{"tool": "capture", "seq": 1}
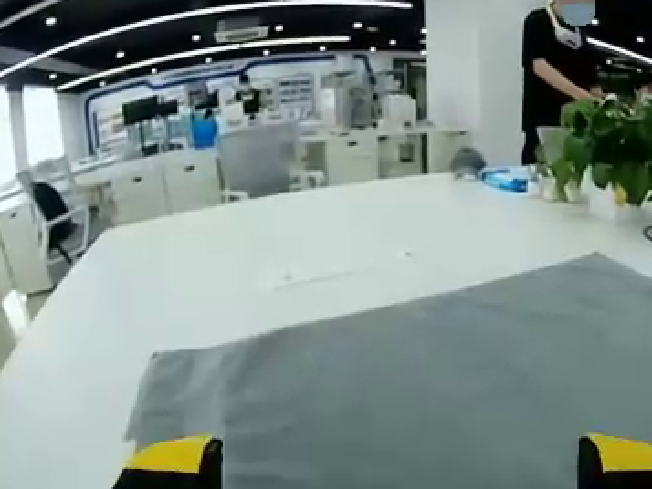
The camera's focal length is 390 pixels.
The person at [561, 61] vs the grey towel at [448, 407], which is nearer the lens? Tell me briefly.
The grey towel, I think.
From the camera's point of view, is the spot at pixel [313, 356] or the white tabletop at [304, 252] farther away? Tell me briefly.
The white tabletop at [304, 252].
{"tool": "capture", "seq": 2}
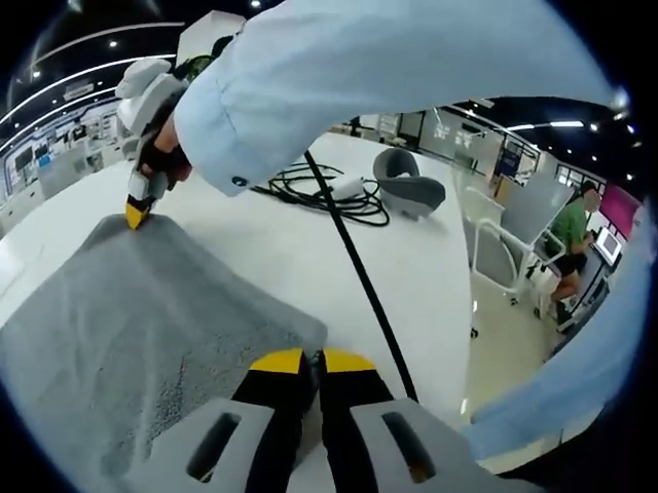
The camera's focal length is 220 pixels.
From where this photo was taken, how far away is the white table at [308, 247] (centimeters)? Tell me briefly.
It's about 25.6 centimetres away.
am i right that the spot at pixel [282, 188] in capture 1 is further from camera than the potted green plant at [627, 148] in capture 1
yes
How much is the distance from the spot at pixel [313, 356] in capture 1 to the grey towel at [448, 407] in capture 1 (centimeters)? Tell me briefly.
Best guess: 15.6 centimetres.
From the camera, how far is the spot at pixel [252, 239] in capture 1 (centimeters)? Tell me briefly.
It's roughly 79.3 centimetres from the lens.
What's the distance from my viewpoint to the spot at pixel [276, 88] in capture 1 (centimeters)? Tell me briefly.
It's roughly 600.8 centimetres from the lens.
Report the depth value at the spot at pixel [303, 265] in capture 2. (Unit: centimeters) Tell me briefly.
It's roughly 22.8 centimetres from the lens.
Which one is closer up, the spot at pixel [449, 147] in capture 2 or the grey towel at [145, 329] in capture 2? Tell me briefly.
It looks like the grey towel at [145, 329] in capture 2 is nearer.
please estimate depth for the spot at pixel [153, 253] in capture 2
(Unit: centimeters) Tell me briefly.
I'd estimate 19.5 centimetres.
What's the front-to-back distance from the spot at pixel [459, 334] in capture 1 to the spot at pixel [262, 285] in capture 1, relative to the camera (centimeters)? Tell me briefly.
18.4 centimetres.
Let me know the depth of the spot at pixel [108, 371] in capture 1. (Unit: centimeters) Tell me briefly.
Close to 41.0 centimetres.
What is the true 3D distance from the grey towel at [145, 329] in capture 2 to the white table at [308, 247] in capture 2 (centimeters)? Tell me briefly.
I'd say 19.4 centimetres.
